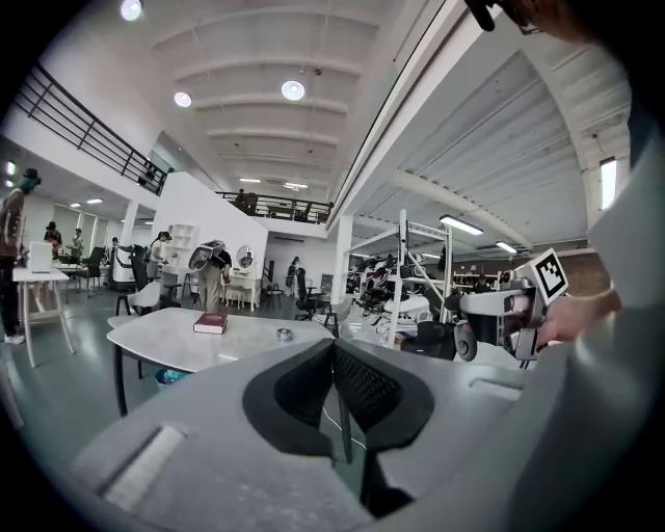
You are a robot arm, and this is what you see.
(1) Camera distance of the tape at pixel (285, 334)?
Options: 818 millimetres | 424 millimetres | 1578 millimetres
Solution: 818 millimetres
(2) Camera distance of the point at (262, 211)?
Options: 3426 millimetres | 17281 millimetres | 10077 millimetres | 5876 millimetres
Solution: 5876 millimetres
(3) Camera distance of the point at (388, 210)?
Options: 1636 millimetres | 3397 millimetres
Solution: 3397 millimetres
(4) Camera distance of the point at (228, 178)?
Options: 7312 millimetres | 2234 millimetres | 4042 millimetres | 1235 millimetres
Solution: 7312 millimetres
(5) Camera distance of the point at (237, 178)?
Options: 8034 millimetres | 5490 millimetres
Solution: 8034 millimetres
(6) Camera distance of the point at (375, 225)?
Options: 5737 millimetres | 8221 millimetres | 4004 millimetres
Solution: 4004 millimetres
